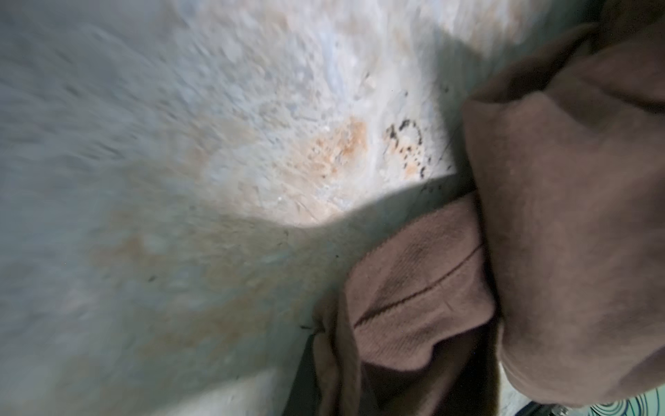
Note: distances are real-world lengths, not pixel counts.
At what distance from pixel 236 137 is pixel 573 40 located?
154mm

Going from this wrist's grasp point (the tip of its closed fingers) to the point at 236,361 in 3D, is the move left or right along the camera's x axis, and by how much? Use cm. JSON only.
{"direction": "left", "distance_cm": 3.5}

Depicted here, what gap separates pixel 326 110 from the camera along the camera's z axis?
8.2 cm

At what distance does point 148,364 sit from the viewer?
7.6 cm

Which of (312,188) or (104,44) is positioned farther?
(312,188)

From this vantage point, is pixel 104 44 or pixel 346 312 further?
pixel 346 312

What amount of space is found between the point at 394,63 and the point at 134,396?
142 mm

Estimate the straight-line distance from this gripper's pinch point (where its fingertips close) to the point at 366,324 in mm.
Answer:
19

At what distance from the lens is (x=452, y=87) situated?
10.7 cm

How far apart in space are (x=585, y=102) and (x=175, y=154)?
139 mm

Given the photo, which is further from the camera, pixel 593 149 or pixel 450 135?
pixel 450 135

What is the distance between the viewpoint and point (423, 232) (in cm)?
10.4

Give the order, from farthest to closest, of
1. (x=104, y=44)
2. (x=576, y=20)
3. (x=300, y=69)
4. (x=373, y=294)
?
(x=576, y=20) > (x=373, y=294) > (x=300, y=69) > (x=104, y=44)

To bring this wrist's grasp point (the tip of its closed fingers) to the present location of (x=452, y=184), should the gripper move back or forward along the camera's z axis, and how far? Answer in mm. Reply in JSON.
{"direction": "forward", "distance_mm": 29}

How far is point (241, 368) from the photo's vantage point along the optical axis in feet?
0.302

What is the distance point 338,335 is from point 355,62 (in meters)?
0.093

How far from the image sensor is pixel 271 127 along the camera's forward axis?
0.248 feet

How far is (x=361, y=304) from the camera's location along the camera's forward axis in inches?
3.85

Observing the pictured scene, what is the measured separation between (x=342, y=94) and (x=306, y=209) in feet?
0.135

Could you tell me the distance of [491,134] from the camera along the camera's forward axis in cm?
8.8

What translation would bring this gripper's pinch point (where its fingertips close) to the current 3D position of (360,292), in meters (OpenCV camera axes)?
(0.014, -0.021, 0.002)

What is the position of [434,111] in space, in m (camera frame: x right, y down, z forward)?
(0.048, -0.043, 0.105)

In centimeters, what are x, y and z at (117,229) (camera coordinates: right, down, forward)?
(-5.7, 0.4, 6.3)

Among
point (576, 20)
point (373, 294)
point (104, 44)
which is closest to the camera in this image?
point (104, 44)

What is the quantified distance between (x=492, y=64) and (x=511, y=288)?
101 mm

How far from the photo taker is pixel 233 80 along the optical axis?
6.8 centimetres

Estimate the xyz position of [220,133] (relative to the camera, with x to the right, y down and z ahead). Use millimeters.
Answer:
(-32, -22, 69)
